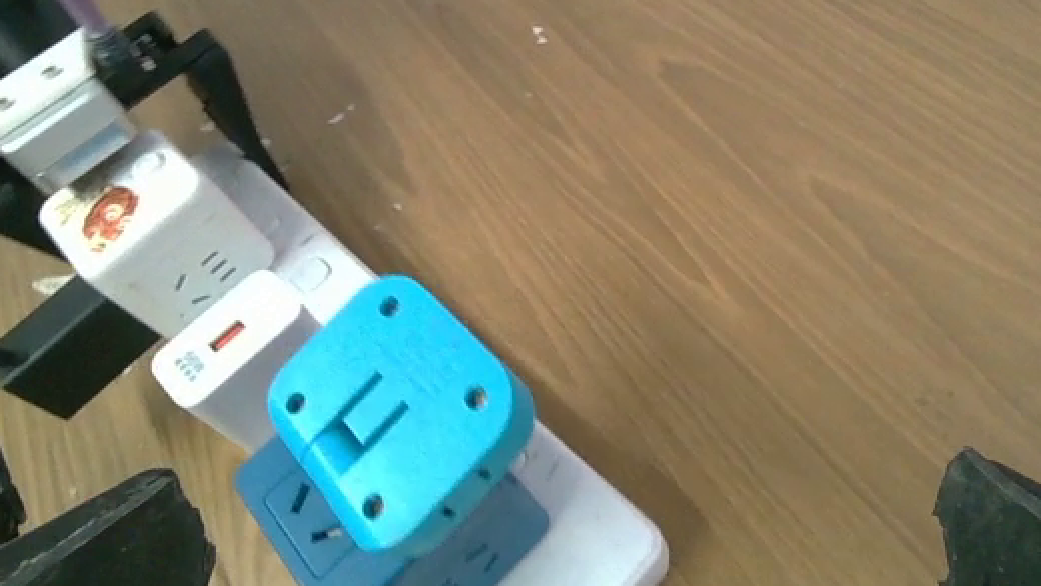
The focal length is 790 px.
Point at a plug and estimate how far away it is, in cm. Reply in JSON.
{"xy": [397, 411], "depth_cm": 19.9}
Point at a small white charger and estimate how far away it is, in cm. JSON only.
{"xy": [219, 365], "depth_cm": 25.5}
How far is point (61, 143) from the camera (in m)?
0.28
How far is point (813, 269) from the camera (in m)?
0.33
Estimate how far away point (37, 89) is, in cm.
28.4
